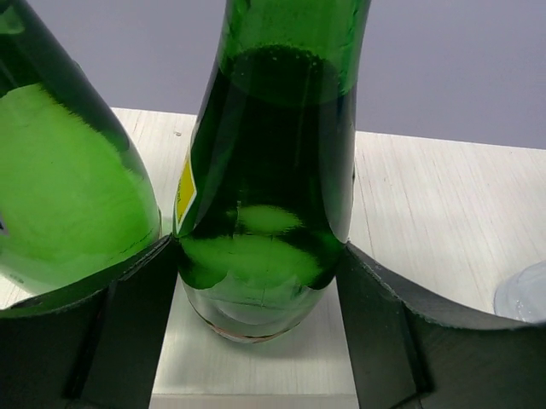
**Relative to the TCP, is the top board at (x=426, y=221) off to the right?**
yes

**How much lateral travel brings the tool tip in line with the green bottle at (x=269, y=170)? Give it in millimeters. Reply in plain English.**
I need to move sideways to line up with the green bottle at (x=269, y=170), and the move is 5 mm right.

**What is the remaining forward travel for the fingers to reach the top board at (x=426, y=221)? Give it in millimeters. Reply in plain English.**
The fingertips would draw level with the top board at (x=426, y=221) after a forward move of 64 mm.

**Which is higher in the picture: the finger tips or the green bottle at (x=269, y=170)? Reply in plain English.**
In the picture, the green bottle at (x=269, y=170) appears higher than the finger tips.

